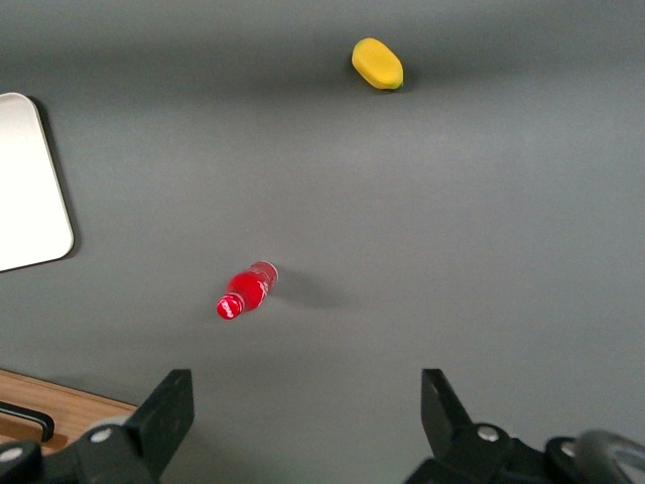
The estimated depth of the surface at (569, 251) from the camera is 23.8 inches.
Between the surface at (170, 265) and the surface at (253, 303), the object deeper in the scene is the surface at (170, 265).
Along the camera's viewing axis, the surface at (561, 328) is 24.6 inches out.
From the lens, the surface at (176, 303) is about 25.1 inches away.
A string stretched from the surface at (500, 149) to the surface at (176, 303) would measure 21.4 inches.
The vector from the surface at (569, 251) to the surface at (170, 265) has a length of 24.0 inches.
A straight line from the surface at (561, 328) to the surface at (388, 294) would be 10.8 inches long.
